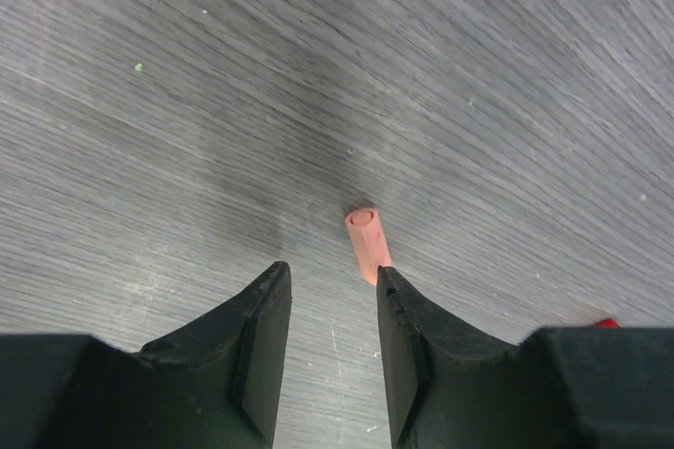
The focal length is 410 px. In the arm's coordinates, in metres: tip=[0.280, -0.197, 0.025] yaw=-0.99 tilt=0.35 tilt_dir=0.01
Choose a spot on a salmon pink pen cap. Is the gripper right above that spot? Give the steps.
Salmon pink pen cap: at (364, 226)
Going straight down, the gripper lands at: (326, 255)
Offset right in the image: about 0.013 m
Offset up in the image: about 0.015 m
Image right, in the arm's axes = (cos(yaw), sin(yaw)) = (cos(-0.99), sin(-0.99)) = (0.549, -0.836)
Image up, in the arm's axes = (-sin(yaw), cos(yaw)) = (0.836, 0.549)
Move = offset right * image right + offset up * image up = 0.013 * (0.549, -0.836) + 0.015 * (0.836, 0.549) = (0.020, -0.003) m
Goal = tip + move = (0.280, -0.197) + (0.020, -0.003) = (0.300, -0.200) m
Distance to move = sqrt(0.020^2 + (-0.003)^2) = 0.02022 m
Lined up (within 0.02 m)? 0.02022 >= 0.02, so no
